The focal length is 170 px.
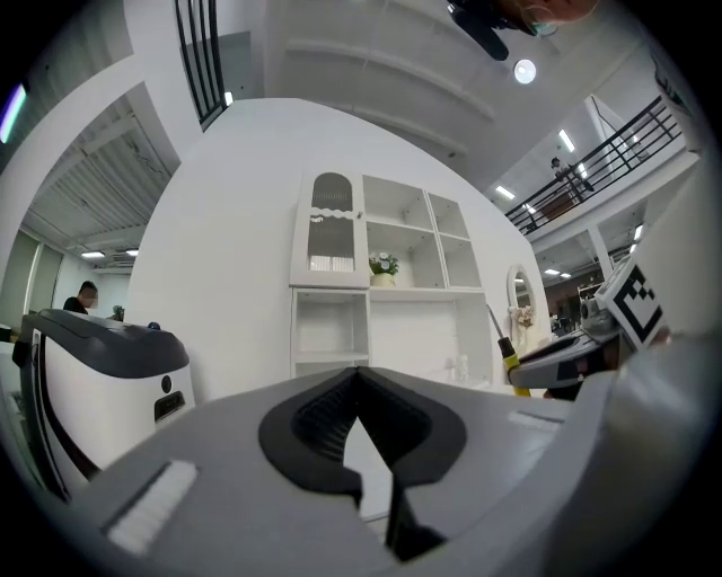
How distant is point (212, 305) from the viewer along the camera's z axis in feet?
2.238

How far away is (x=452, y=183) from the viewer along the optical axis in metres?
1.551

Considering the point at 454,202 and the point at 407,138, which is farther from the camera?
the point at 407,138

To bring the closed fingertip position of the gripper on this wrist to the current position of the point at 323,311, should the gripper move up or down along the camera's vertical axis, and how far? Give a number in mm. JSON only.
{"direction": "down", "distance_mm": 67}

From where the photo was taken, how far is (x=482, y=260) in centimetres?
131.1

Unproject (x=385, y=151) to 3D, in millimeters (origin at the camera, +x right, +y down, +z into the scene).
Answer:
(262, -1278, 1345)

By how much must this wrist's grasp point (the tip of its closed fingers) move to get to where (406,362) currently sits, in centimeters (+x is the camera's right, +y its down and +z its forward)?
(26.2, 36.2, 76.3)

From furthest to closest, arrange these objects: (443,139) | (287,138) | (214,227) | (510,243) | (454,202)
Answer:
(443,139), (510,243), (287,138), (454,202), (214,227)

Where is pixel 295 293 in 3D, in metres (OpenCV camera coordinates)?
(-0.217, 0.023, 0.572)

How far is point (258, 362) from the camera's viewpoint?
2.246 feet

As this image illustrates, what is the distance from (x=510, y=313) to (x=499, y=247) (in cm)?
72.8

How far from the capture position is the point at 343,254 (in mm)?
645

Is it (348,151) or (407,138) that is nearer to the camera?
(348,151)

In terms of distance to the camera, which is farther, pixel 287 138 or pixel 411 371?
pixel 287 138

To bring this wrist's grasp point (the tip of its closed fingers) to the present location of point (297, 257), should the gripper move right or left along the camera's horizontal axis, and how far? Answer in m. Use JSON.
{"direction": "left", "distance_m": 0.225}

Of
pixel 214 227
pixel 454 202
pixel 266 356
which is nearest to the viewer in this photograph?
pixel 266 356

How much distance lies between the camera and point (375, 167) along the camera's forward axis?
1221 mm

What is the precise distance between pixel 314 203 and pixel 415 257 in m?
0.655

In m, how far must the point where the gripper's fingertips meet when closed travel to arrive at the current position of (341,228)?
0.640

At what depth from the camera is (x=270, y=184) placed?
921mm

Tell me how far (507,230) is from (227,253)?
2817 mm

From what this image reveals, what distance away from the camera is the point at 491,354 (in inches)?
29.89

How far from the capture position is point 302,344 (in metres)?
0.761

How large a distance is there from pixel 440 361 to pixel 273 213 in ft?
4.340

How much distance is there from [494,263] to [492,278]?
20.8 centimetres

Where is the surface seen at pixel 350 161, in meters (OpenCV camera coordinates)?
(-0.056, -0.987, 1.162)

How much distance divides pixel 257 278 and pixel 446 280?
3.025 feet
